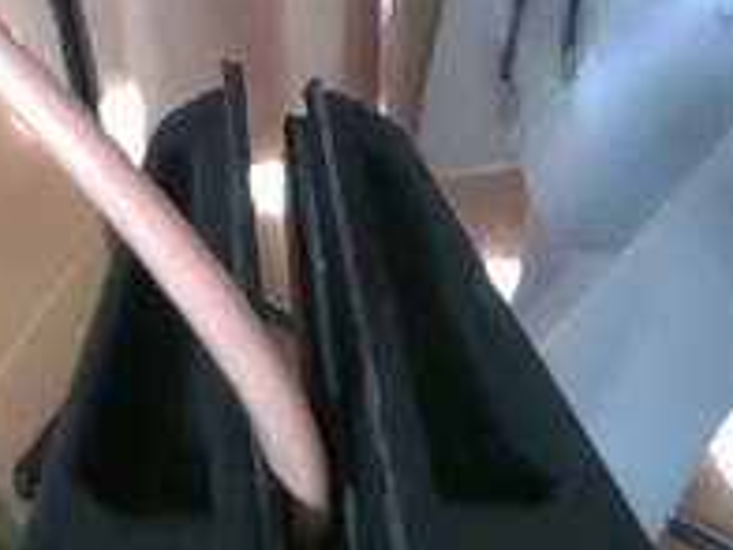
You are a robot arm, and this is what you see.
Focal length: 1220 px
Query: From where this photo was taken, how far away is the point at (54, 297)?
1) 47.1 in
2) 25.6 in
Result: 1)
Query: From where this photo was taken, how far away is the point at (603, 361)?
1) 7.2 in
2) 75.6 in
3) 15.7 in
4) 34.5 in
Result: 3)
Query: From where this photo was taken, how far away is the point at (723, 245)?
1) 12.9 in
2) 18.3 in
3) 9.1 in
Result: 1)
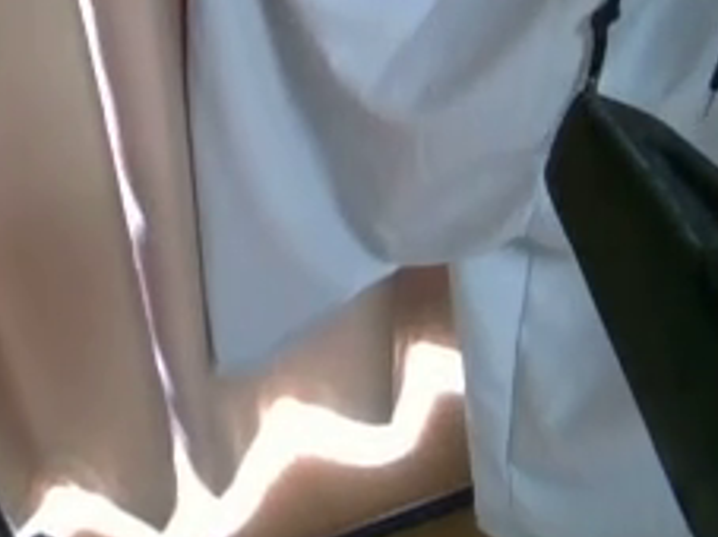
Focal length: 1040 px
Query: From where this photo was taken, how far away is the point at (260, 510)?
1) 87.0 in
2) 62.0 in
3) 44.2 in
4) 122.0 in
Result: 3)
Query: From where this photo was taken, how far away is the point at (434, 462)?
1) 45.9 in
2) 31.4 in
Result: 1)
Query: From where this photo was taken, how far away is the point at (605, 472)?
1) 29.4 in
2) 41.7 in
Result: 1)
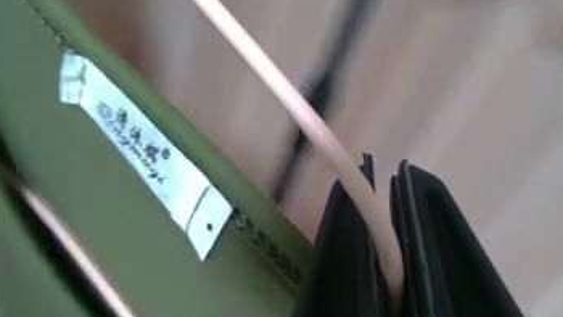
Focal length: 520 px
Query: From where this photo was taken, how far away is the point at (444, 118)?
1) 48.6 in
2) 9.8 in
3) 16.7 in
4) 28.5 in
Result: 4)
Query: From where this photo was taken, how far away is the point at (402, 148)?
1) 30.8 in
2) 56.3 in
Result: 1)
Query: From where this photo was taken, how far away is the point at (401, 82)?
1) 57.4 in
2) 27.4 in
Result: 2)
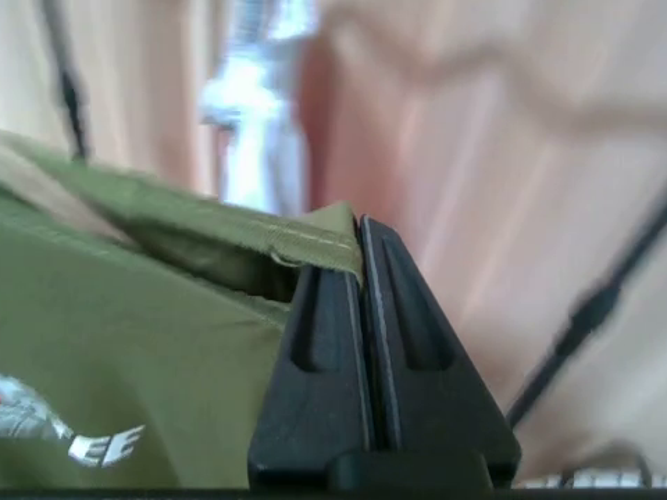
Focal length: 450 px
Query: From where this photo was taken, how far away is the point at (427, 85)?
1) 20.2 in
2) 40.4 in
Result: 1)
Query: From where this photo was taken, how far away is the point at (544, 29)?
1) 17.2 in
2) 24.2 in
3) 12.3 in
Result: 1)
Query: From where this photo was taken, how far away is the point at (495, 24)?
1) 11.8 in
2) 17.6 in
3) 8.0 in
Result: 2)
